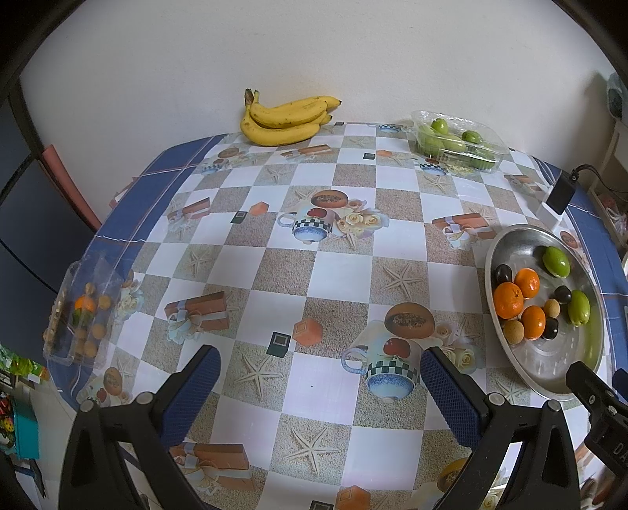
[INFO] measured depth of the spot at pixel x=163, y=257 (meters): 0.323
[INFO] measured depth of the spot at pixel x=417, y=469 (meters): 0.152
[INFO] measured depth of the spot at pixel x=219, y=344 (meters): 0.241
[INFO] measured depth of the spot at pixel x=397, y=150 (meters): 0.394
